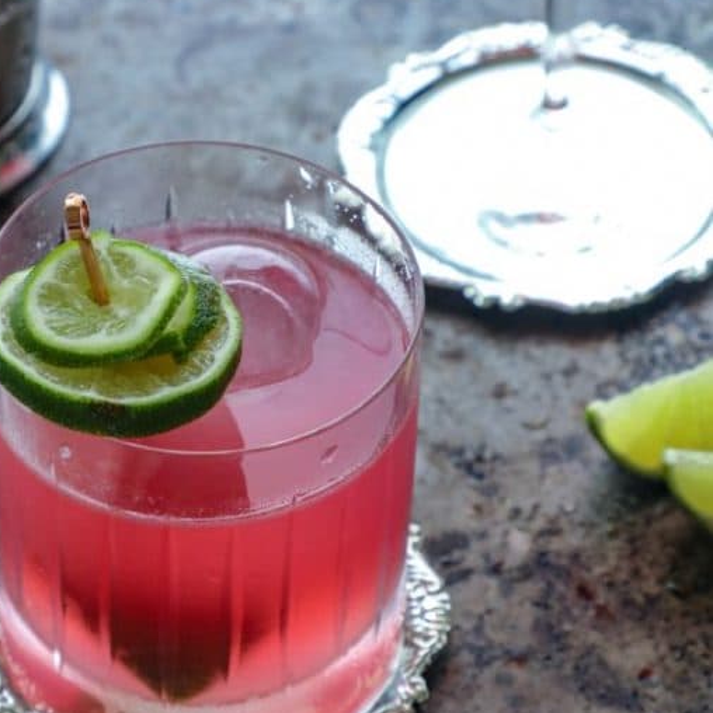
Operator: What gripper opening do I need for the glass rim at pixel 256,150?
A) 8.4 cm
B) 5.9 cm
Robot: A)
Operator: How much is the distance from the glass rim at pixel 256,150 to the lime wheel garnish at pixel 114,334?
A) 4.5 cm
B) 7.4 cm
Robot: B)
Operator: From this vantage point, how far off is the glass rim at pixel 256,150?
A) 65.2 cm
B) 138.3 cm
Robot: A)
